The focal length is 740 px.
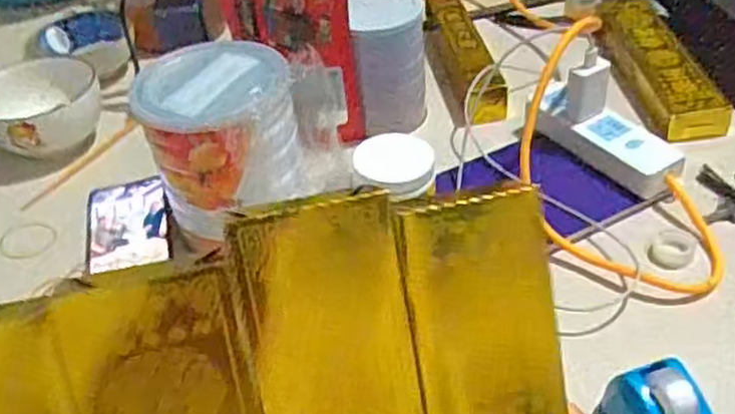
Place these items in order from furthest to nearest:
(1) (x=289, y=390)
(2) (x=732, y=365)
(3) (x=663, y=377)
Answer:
(2) (x=732, y=365), (3) (x=663, y=377), (1) (x=289, y=390)

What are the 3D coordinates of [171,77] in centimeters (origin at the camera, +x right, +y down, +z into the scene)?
(-16.2, -10.7, 64.3)

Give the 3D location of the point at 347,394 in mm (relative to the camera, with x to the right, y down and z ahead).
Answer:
(-8, 81, 319)

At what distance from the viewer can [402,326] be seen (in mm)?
319

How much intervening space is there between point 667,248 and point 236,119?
389mm

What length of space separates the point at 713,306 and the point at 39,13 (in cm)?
100.4

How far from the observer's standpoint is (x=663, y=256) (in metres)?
0.643

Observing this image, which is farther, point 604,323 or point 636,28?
point 636,28

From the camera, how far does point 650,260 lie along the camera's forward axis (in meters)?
0.642

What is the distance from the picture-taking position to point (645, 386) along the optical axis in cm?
47.9

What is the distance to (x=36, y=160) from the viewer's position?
31.60 inches

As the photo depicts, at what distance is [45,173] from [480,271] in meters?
0.619

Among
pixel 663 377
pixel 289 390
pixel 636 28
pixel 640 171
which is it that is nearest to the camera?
pixel 289 390

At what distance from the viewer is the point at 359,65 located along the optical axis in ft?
2.510

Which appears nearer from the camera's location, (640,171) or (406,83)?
(640,171)

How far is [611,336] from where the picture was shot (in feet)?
1.926

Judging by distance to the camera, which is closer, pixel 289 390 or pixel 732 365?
pixel 289 390

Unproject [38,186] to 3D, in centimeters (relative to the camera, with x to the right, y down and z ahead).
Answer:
(-33.3, -1.9, 79.0)

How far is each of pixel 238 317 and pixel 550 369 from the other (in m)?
0.140

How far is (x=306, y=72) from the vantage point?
774mm

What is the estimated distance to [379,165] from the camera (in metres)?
0.659

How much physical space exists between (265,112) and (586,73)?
317mm

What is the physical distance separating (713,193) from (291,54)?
439mm
